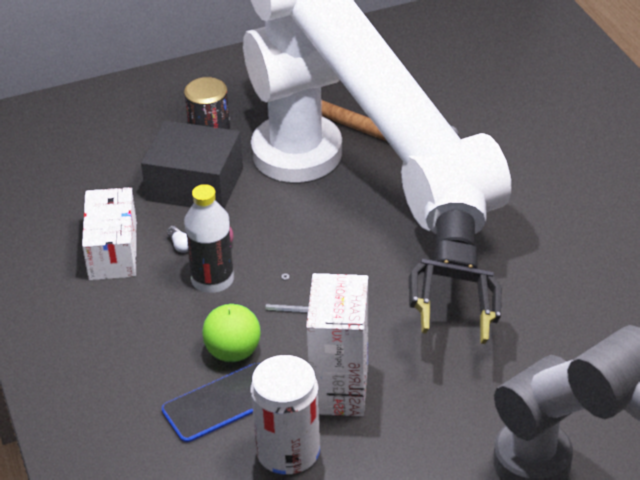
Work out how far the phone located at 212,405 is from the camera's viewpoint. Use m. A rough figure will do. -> ~1.9 m
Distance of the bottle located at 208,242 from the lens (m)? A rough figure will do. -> ~2.0 m
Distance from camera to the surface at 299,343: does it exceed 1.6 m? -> Yes
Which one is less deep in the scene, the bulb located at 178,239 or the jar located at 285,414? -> The jar
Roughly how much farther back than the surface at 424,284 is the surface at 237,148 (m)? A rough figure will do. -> ~0.3 m
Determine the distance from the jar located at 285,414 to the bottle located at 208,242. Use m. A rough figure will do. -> ~0.4 m
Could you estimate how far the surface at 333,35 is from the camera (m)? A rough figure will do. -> ~2.0 m
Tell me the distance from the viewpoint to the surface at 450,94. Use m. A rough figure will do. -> ~2.4 m
